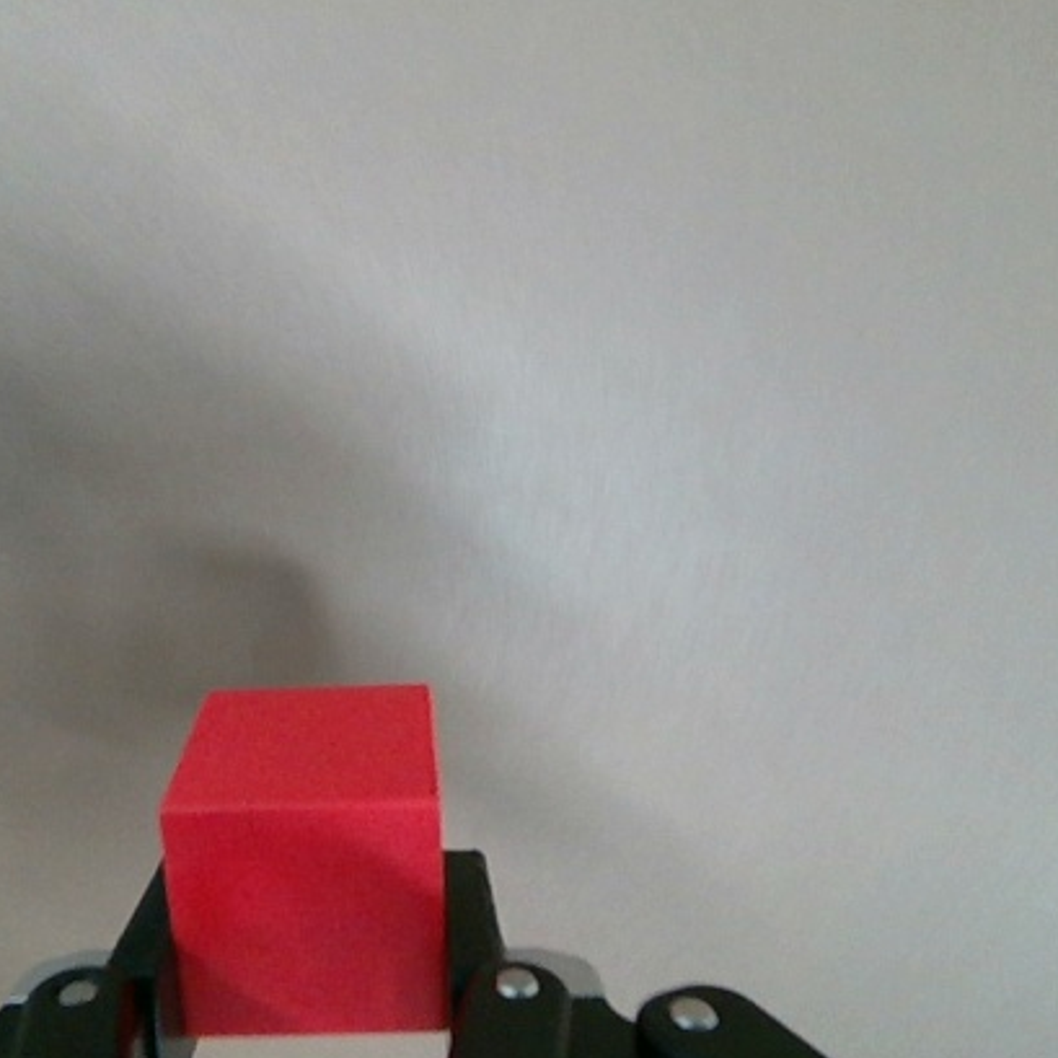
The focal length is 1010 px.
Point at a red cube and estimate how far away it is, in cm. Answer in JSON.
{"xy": [298, 818], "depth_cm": 12.8}
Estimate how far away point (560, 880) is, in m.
0.240
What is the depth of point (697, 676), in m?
0.235
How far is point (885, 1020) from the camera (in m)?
0.247
